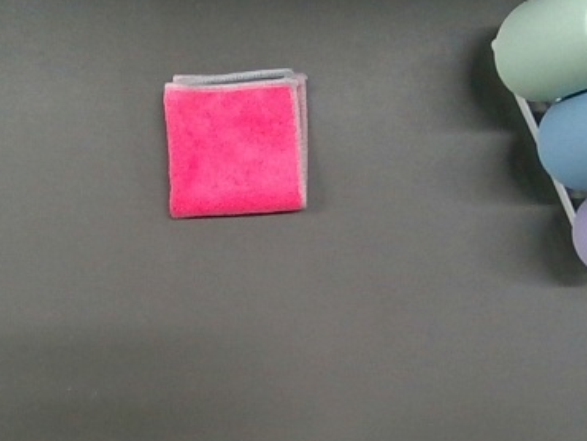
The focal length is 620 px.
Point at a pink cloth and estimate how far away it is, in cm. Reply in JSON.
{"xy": [237, 127], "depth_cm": 52.6}
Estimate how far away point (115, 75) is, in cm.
54.3
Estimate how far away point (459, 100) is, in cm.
52.8
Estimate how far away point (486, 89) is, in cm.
52.5
